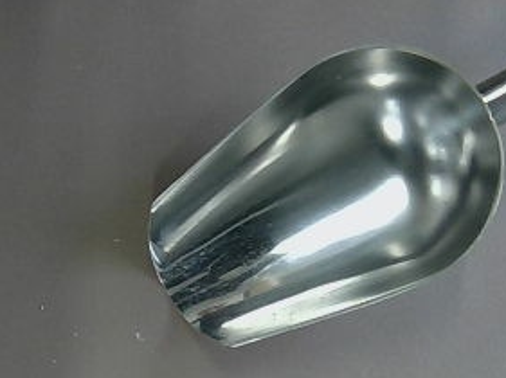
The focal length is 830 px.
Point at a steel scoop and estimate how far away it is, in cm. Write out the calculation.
Location: (328, 204)
Opposite edges: (374, 47), (491, 211)
Apparent span = √((491 - 374)² + (211 - 47)²) = 201 px
Physical span ≈ 8.0 cm
Depth = focal length × physical span / apparent span = 830 × 8.0 / 201 = 33.0 cm
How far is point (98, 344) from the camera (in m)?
0.364
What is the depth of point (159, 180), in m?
0.364
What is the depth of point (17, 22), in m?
0.363
